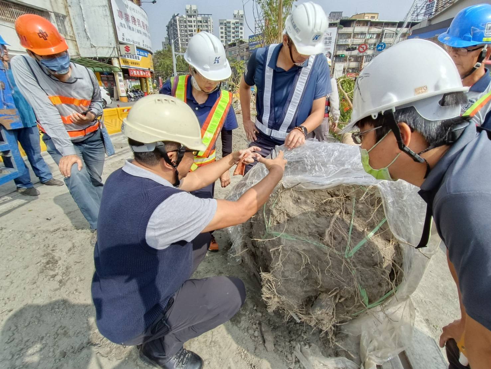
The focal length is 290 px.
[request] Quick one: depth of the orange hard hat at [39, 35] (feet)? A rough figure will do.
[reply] 5 feet
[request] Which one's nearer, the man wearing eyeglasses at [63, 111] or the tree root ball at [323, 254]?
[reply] The tree root ball
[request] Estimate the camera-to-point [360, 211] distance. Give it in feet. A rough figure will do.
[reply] 4 feet
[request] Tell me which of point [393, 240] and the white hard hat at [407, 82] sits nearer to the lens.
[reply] The white hard hat at [407, 82]
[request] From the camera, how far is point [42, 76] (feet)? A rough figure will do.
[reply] 5 feet
